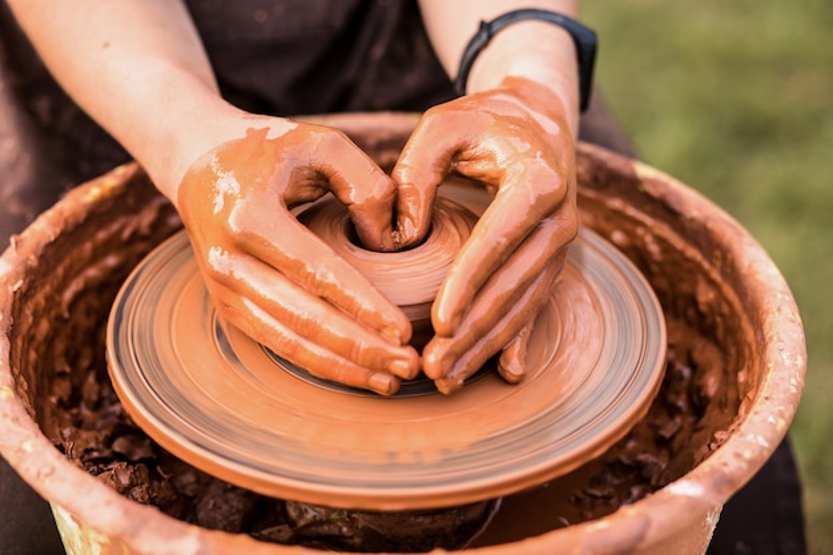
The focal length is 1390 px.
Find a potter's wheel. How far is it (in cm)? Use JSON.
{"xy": [371, 430], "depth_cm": 60.6}
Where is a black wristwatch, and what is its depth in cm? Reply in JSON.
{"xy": [540, 15], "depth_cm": 78.6}
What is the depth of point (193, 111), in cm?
66.3
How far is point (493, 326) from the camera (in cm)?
61.1
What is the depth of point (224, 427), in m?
0.608
